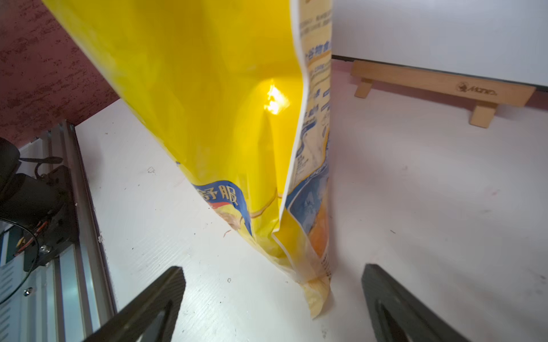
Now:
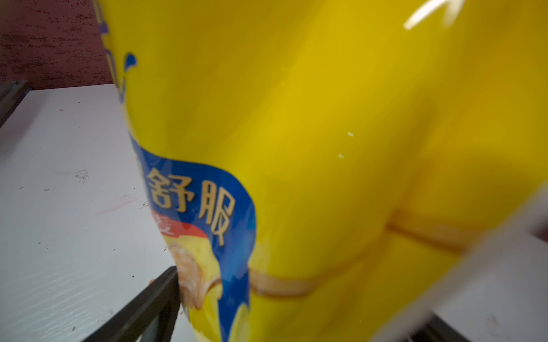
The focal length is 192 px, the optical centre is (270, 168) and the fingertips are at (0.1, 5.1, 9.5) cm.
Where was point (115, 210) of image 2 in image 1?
[182, 183]
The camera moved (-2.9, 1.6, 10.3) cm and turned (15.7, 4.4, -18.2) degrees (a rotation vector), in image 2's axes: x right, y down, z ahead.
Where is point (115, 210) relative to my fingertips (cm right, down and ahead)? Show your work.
In image 1: (182, 183)
Lens distortion: small
With the camera's turn undone = (182, 183) rotated by (-15.7, -4.4, 18.2) degrees = (151, 205)
Shift in x = 151 - 115 = 36 px
Pixels from centre = 151 - 270 = -119 px
Depth = (focal length * move right - pixels from centre * move ahead) / shift = (192 * (-2.9) - (-119) * 10.3) / 36 = (-556.8 - (-1225.7)) / 36 = 668.9 / 36 = 18.6 cm
Right of the camera: about -15.1 cm
Down from the camera: about 3.8 cm
From the fingertips = (right, down, depth) - fingertips = (-15.1, 3.8, 18.6) - (0.1, 5.1, 9.5) = (-15.2, -1.3, 9.1) cm
Between the fingers? no
